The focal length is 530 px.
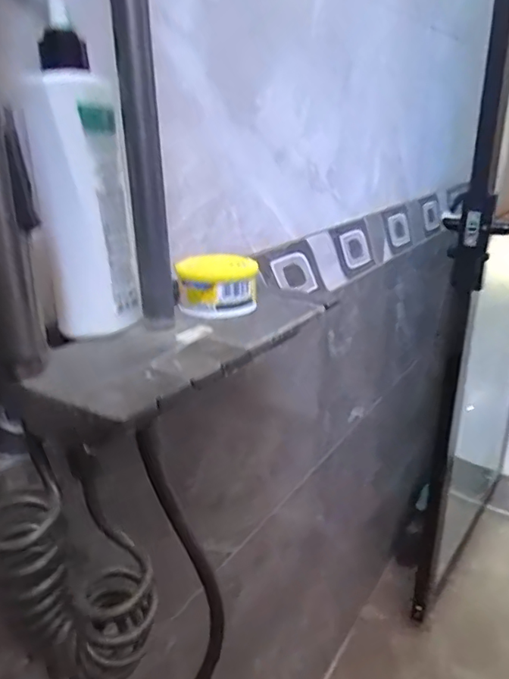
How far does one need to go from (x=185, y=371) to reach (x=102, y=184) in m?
0.141

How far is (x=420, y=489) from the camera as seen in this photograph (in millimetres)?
1580

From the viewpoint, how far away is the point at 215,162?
0.533 metres

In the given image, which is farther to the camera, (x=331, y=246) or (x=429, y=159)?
(x=429, y=159)

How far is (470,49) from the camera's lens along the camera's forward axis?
42.02 inches

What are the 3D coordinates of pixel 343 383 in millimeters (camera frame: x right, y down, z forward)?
(158, 77, 943)

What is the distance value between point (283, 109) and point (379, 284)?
47.1 centimetres

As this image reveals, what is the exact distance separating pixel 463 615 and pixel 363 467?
60.0cm

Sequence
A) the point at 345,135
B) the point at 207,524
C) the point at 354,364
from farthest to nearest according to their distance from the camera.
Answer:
the point at 354,364 > the point at 345,135 > the point at 207,524

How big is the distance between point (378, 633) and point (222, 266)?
1219 mm

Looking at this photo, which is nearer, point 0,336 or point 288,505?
point 0,336

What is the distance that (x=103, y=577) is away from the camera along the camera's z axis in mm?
399

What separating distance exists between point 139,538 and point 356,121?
0.649 m

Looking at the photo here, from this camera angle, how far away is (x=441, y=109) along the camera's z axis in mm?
1076

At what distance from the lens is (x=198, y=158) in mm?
499

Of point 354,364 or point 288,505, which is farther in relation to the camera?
point 354,364

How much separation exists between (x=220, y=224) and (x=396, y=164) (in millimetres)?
529

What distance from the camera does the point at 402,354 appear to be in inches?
49.29

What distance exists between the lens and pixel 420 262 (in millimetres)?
1189

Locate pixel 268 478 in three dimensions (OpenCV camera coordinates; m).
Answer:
(0.021, 0.209, 0.800)

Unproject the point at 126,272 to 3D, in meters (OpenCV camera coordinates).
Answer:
(-0.096, -0.050, 0.398)

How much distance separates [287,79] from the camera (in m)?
0.637

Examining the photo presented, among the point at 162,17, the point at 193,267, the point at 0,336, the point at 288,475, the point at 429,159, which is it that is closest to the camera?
the point at 0,336
